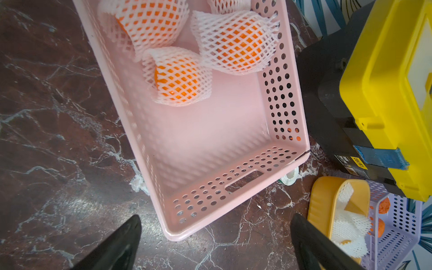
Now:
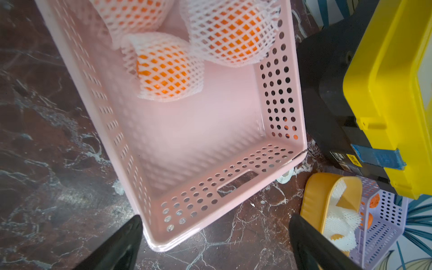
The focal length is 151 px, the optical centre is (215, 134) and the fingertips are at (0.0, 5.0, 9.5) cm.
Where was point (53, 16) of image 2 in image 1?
[94, 36]
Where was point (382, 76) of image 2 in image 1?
[375, 78]
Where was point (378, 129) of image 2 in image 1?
[377, 129]
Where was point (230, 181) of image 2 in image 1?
[237, 180]
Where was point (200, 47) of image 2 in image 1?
[209, 58]
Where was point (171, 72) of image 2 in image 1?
[184, 79]
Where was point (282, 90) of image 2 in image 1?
[284, 95]
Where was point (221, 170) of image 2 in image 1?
[228, 170]
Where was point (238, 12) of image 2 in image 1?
[242, 27]
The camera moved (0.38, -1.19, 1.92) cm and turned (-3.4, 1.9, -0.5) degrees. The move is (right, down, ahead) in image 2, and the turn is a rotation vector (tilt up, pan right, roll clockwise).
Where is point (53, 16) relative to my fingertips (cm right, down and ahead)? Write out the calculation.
In image 1: (94, 36)
Lens distortion: small
Corrected for the turn = (94, 36) rotated by (3.4, -1.9, 0.5) degrees = (81, 18)
Disparity in x = 81 - 53 = 28 px
Pixels from centre = 81 - 215 = -134 px
Depth = (focal length * move right - pixels from centre * move ahead) / disparity = (151 * 0.38 - (-134) * 1.92) / 28 = (57.38 - (-257.28)) / 28 = 314.66 / 28 = 11.2 cm
Right of the camera ≈ -12.1 cm
Down from the camera ≈ -8.2 cm
From the fingertips = (right, down, depth) - fingertips = (-12.1, -8.2, 11.2) - (0.0, 5.0, 9.5) = (-12.1, -13.2, 1.7) cm
Would closing now pinch that exact spot? no
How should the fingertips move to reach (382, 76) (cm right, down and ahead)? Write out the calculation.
In image 1: (375, 78)
Lens distortion: small, but non-square pixels can throw off triangulation
Depth by eye ≈ 16.7 cm
Right of the camera ≈ 18.5 cm
Down from the camera ≈ -6.1 cm
From the fingertips = (right, down, depth) - fingertips = (18.5, -6.1, 16.7) - (0.0, 5.0, 9.5) = (18.5, -11.1, 7.2) cm
Would closing now pinch that exact spot? no
